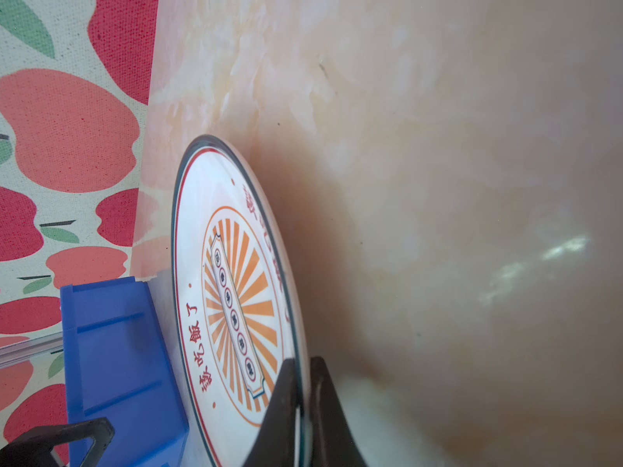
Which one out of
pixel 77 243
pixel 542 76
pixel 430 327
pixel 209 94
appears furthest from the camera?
pixel 77 243

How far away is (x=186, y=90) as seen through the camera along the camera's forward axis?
0.193 meters

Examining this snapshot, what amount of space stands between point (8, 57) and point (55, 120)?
71 millimetres

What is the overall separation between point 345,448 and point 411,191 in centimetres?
6.0

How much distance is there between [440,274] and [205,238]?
0.457ft

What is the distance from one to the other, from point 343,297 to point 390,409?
0.116ft

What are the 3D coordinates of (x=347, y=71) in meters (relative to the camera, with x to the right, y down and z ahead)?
(0.012, -0.050, 0.084)

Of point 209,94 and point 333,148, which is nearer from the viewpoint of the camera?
point 333,148

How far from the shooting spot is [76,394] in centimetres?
25.9

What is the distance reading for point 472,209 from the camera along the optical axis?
0.207 ft

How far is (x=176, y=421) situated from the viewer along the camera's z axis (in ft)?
0.953

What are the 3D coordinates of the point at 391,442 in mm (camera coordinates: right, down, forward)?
(26, 63, 88)

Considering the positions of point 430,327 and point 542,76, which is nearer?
point 542,76

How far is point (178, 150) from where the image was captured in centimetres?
22.2

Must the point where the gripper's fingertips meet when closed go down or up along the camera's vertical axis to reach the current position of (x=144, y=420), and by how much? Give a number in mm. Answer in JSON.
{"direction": "down", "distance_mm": 138}

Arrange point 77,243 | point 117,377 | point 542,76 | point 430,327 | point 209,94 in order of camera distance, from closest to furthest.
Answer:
point 542,76
point 430,327
point 209,94
point 117,377
point 77,243

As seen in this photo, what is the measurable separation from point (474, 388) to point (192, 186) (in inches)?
6.23

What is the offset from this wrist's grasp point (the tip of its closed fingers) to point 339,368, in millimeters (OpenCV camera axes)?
(15, 1, 6)

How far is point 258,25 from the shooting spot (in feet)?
0.384

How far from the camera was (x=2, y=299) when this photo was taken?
1.680 ft

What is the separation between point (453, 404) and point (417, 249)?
39 millimetres

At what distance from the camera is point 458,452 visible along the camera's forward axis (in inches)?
2.86

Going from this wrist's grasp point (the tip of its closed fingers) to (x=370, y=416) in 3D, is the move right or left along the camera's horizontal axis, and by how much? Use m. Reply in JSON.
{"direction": "right", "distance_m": 0.024}

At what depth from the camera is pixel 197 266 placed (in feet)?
0.587

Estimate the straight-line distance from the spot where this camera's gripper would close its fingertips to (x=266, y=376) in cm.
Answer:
3.9

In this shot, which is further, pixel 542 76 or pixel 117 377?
pixel 117 377

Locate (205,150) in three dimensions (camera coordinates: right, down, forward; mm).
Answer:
(-54, -40, 131)
